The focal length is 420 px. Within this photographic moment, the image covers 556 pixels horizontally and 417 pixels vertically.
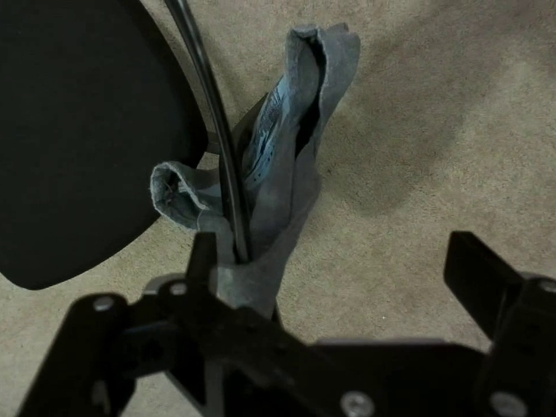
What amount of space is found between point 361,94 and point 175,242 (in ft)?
2.080

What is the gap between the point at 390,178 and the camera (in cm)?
110.1

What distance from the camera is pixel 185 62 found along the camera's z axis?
0.992 metres

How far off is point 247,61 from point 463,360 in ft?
3.203

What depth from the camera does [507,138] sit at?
3.430 ft

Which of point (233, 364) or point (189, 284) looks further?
point (189, 284)

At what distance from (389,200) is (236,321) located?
107.6 cm

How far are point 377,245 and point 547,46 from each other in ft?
1.959

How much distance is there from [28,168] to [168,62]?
25.0cm

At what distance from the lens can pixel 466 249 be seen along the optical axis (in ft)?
0.492

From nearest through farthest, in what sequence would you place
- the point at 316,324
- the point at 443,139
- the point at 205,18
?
the point at 205,18, the point at 443,139, the point at 316,324

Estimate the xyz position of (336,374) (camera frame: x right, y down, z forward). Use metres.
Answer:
(0.010, 0.029, 0.076)

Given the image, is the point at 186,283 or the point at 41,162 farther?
the point at 41,162

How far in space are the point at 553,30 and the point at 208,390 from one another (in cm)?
112.4

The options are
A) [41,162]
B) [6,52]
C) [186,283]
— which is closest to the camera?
[186,283]

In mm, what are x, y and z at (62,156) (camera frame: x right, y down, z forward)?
(-300, -72, 576)

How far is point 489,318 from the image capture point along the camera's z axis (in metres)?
0.137

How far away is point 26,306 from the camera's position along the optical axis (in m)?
1.288

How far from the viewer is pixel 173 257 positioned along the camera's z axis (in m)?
1.206

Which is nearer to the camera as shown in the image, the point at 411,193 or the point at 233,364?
the point at 233,364

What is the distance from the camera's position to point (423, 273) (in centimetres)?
120.8

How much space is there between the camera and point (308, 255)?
47.44 inches

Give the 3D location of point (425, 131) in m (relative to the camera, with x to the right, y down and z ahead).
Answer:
(0.355, -0.186, 1.047)
